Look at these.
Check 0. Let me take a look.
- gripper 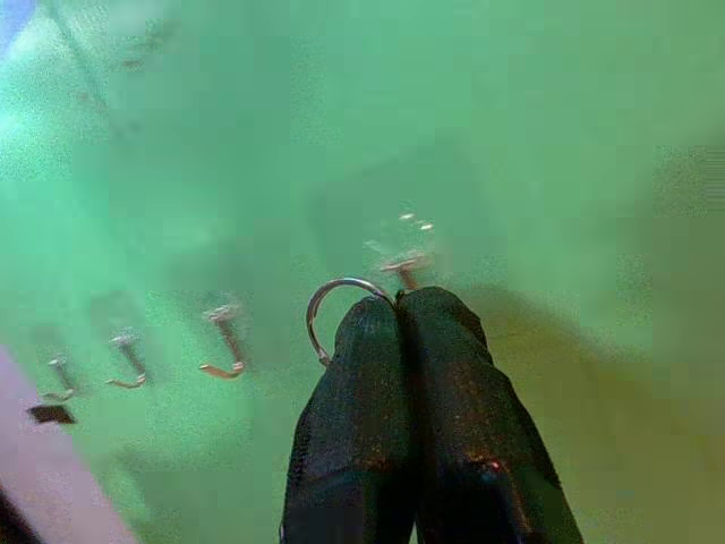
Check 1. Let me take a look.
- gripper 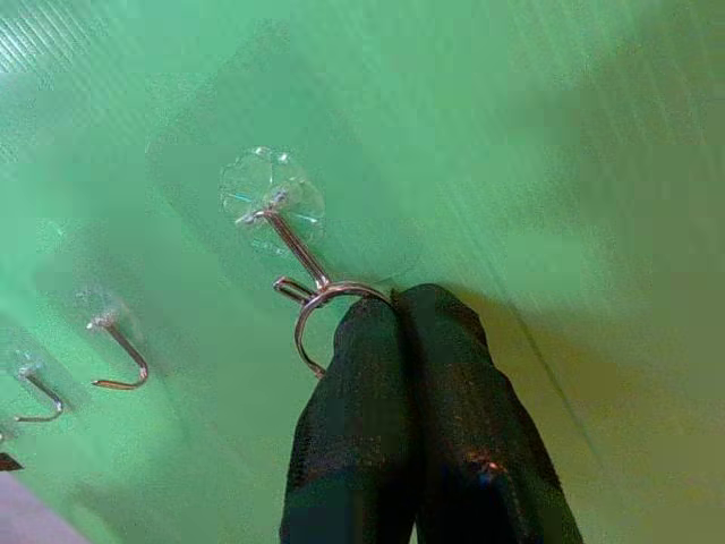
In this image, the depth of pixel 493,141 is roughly 8 centimeters.
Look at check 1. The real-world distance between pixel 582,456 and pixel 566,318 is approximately 4 centimeters.
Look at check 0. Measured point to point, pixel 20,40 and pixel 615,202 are 21 centimeters apart.
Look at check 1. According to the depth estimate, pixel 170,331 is 15 centimeters from the camera.
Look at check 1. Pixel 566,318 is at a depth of 9 centimeters.
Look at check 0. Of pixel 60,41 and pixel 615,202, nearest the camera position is pixel 615,202.
